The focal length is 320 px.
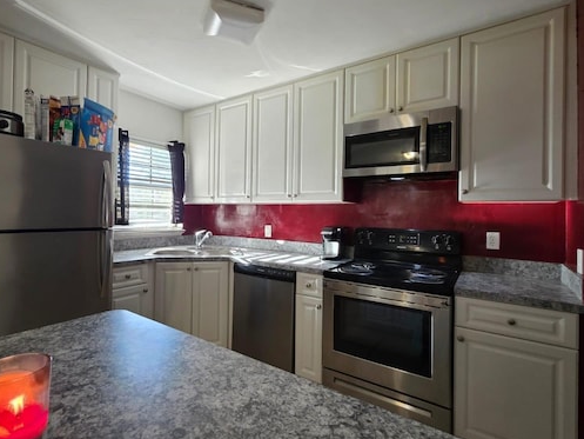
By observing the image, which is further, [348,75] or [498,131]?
[348,75]

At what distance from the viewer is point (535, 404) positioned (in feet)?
5.36

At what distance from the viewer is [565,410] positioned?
1578 mm

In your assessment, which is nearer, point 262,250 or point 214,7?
point 214,7

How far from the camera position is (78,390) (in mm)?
619

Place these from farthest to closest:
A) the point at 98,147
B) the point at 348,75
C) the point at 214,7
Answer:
1. the point at 348,75
2. the point at 98,147
3. the point at 214,7

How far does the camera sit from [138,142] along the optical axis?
10.4 ft

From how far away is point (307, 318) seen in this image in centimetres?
231

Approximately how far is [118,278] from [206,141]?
1.73m

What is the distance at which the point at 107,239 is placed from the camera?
1.99 meters

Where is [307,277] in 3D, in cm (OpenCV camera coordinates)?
(10, 41, 232)

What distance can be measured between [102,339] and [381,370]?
5.44 feet

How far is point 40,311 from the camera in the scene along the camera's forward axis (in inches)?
65.3

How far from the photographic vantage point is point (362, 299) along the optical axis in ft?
6.76

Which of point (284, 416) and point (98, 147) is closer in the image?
point (284, 416)

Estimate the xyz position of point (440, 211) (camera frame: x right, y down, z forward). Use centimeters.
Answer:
(107, -6, 243)

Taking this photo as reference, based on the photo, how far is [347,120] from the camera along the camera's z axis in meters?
2.51

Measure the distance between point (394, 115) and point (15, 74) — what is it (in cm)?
255

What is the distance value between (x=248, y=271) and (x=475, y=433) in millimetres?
1702

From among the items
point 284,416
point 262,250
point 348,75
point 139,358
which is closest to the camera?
point 284,416

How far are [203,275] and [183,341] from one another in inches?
73.5

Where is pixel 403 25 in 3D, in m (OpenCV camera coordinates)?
(0.67, -1.19, 2.00)

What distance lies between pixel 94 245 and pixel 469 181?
93.3 inches
